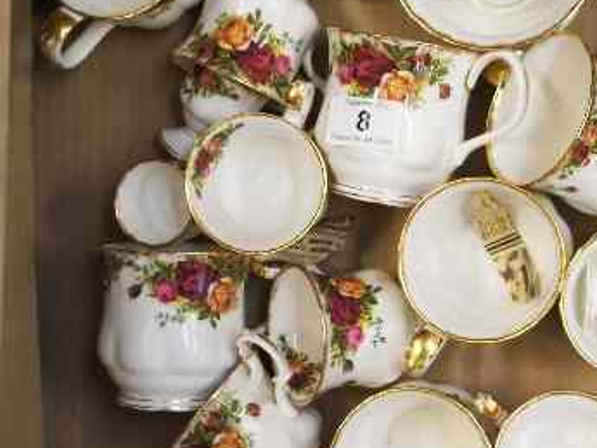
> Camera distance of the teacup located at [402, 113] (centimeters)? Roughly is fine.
83 centimeters
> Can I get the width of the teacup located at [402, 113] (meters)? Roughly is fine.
0.11 meters
